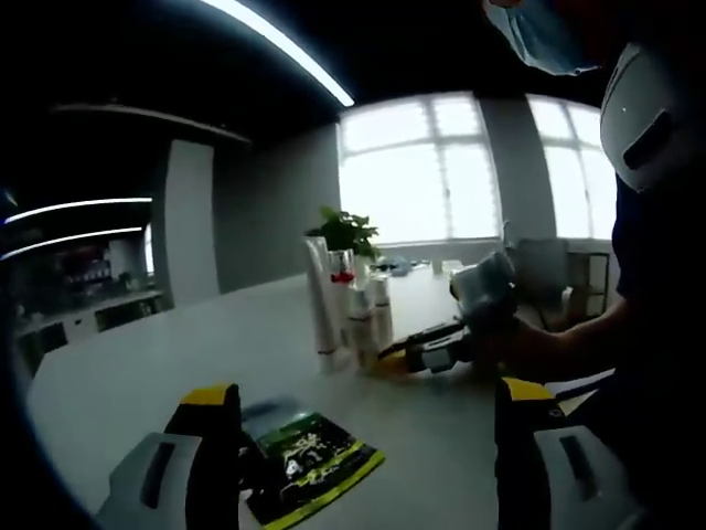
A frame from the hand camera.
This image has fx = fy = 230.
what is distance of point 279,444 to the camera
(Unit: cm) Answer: ~16.4 cm
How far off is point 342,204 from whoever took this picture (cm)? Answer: ~238.7 cm
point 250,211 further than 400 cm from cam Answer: no
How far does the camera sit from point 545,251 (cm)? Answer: ~136.8 cm
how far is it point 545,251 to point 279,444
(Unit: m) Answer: ~1.915 m
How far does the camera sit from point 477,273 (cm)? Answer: ~22.4 cm
